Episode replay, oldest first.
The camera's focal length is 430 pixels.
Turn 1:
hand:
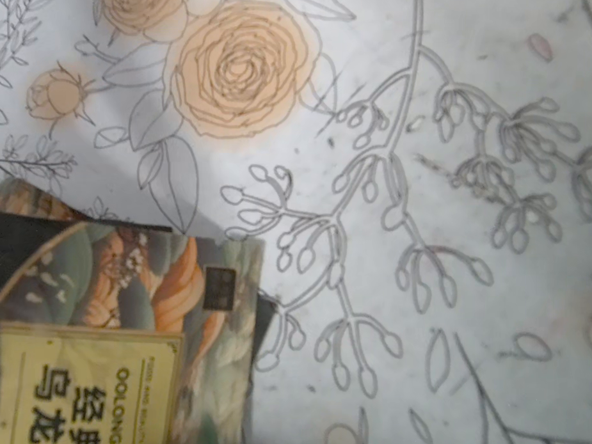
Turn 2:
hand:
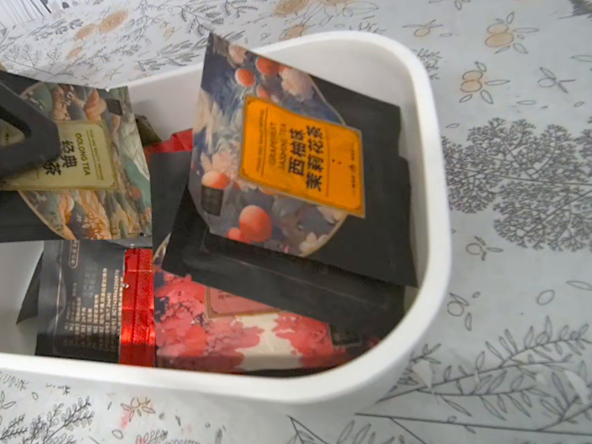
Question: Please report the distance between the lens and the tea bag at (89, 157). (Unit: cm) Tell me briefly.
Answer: Around 17.4 cm.

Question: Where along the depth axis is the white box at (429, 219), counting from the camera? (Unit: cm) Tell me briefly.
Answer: Estimated at 14.7 cm.

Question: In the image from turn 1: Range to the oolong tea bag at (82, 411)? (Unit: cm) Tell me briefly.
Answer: About 7.9 cm.

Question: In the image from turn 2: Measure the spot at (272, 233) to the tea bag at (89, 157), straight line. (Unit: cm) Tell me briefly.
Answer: Around 8.9 cm, point to point.

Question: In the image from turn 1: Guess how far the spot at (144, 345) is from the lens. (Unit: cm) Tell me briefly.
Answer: 8.7 cm or so.

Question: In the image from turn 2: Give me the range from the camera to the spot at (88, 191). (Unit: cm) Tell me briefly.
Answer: Its depth is about 16.8 cm.

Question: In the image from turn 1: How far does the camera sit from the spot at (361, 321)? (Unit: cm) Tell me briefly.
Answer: About 10.3 cm from the camera.

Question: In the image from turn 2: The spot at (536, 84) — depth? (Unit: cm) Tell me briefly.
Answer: Roughly 26.1 cm from the viewpoint.

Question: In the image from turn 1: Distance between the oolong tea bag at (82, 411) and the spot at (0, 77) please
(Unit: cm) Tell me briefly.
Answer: They're about 10.4 cm apart.

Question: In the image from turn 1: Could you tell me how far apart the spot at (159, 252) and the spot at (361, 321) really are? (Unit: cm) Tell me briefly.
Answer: Looks like 4.7 cm.

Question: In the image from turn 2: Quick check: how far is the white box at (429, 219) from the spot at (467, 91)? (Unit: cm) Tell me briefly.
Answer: Roughly 14.5 cm.

